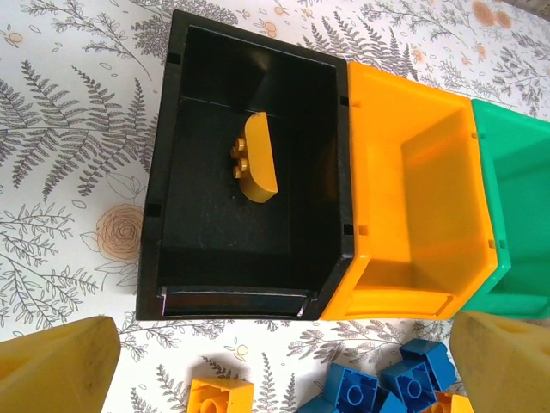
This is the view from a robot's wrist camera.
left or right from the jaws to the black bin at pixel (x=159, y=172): Left.
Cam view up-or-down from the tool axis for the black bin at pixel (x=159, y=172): Up.
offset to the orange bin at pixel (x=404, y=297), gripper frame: Right 9.1 cm / down 9.6 cm / forward 12.4 cm.
